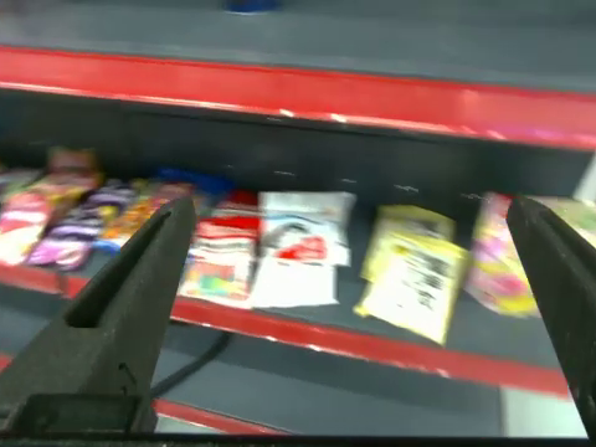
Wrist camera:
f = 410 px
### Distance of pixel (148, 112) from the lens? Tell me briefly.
83.1 centimetres from the camera.

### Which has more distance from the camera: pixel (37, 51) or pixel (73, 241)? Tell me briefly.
Pixel (73, 241) is further.

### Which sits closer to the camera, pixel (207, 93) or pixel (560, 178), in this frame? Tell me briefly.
Pixel (207, 93) is closer.

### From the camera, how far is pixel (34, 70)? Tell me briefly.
About 43.2 centimetres.

